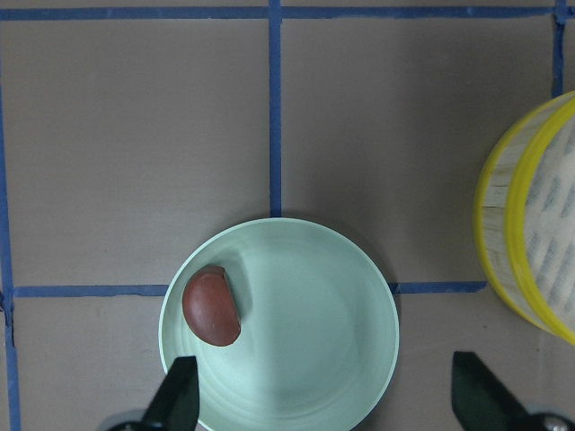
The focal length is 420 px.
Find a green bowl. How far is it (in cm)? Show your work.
Position in the image: (308, 365)
Opposite edges: (159, 324), (398, 324)
Span in pixels = 398 - 159 = 239 px
Actual span: about 19.8 cm
Distance from the camera = focal length * actual span / span in pixels = 420 * 19.8 / 239 = 34.8 cm
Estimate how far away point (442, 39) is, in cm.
36.0
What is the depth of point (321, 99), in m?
0.36
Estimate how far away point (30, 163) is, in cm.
36.3
